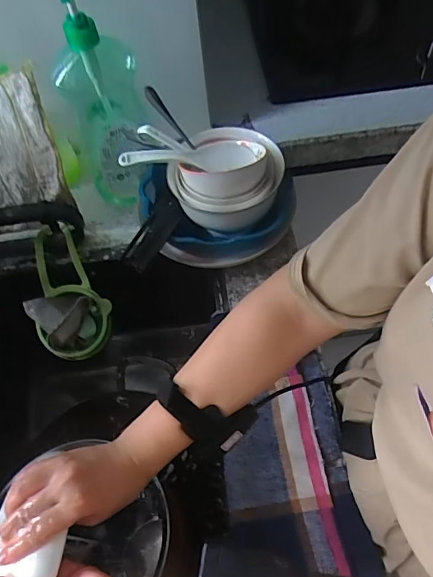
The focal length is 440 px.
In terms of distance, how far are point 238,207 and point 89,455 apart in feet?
1.13

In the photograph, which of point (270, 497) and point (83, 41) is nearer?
point (270, 497)

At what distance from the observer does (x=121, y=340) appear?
796 millimetres

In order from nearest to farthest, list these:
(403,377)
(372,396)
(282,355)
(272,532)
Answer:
(403,377)
(282,355)
(372,396)
(272,532)

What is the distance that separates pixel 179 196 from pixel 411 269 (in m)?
0.38

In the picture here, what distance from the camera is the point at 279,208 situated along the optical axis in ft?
1.96

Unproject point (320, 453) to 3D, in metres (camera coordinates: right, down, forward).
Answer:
(0.120, 0.190, 0.466)

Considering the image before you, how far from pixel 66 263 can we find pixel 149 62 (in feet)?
1.40

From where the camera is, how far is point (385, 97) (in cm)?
83.2

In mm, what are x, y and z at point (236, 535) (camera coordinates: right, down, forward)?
(26, 307, 492)

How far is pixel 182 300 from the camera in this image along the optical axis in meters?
0.77

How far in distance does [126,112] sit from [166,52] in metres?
0.26

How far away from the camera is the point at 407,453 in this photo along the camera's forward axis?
0.27 metres

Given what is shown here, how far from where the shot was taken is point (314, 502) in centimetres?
43.4

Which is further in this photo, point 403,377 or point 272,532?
point 272,532

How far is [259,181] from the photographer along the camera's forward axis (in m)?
0.57

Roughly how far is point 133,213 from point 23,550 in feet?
1.65

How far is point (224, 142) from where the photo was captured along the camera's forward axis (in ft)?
2.07

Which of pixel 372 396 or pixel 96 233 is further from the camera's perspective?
pixel 96 233

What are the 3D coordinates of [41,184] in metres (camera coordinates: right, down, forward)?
(-0.231, -0.131, 0.634)

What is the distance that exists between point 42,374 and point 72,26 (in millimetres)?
571

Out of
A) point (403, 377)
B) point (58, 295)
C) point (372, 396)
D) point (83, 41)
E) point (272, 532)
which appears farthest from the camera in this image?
point (58, 295)

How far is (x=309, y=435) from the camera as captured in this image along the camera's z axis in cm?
47.8
